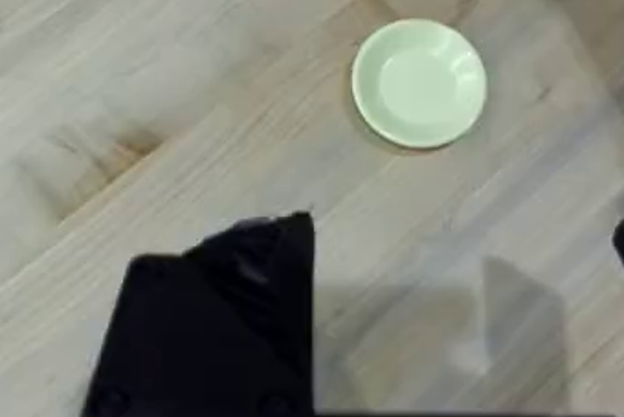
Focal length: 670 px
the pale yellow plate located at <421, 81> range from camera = 40 cm
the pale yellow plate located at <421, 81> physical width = 8 cm
